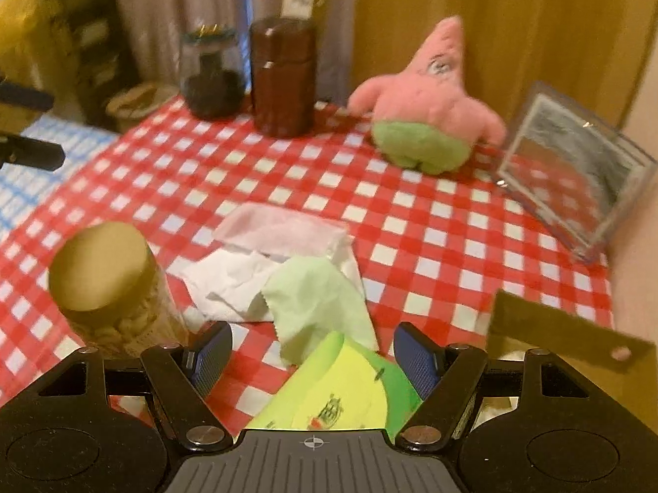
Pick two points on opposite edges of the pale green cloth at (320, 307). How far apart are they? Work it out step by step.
Real size ≈ 8.4 cm
Endpoints: (274, 322), (360, 296)
Size in pixels = √((360 - 274)² + (322 - 296)²) = 90 px
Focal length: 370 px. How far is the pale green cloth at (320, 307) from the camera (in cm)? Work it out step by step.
Depth = focal length · real size / size in pixels = 370 · 8.4 / 90 = 34.5 cm
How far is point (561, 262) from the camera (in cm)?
41.2
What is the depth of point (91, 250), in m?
0.26
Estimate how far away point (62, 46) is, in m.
1.49
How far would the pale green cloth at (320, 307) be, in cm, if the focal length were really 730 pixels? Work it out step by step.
Depth = focal length · real size / size in pixels = 730 · 8.4 / 90 = 68.1 cm
